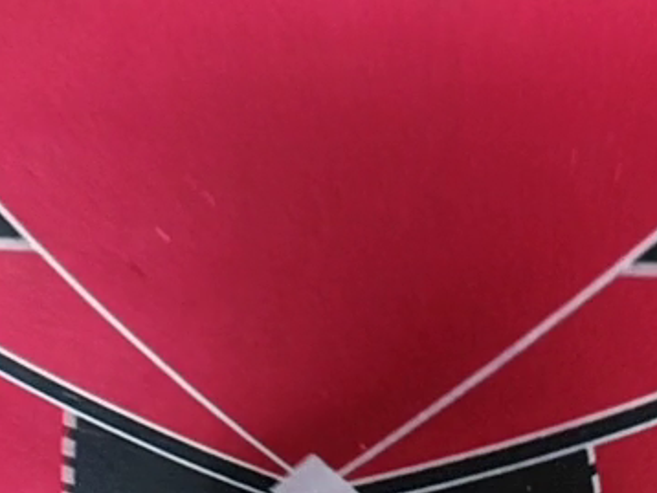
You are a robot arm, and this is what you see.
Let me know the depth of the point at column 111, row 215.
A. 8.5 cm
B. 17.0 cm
A. 8.5 cm

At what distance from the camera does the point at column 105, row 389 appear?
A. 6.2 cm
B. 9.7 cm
B. 9.7 cm

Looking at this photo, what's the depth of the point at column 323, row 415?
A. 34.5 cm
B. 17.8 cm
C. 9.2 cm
C. 9.2 cm

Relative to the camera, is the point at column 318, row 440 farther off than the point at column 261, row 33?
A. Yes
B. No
A. Yes

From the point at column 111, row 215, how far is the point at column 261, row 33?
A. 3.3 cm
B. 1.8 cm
A. 3.3 cm

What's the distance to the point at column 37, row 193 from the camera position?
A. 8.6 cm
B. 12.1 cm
A. 8.6 cm

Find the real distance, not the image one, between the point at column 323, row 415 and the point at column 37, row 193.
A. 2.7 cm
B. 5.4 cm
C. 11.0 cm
B. 5.4 cm

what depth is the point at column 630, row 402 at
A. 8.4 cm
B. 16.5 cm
A. 8.4 cm

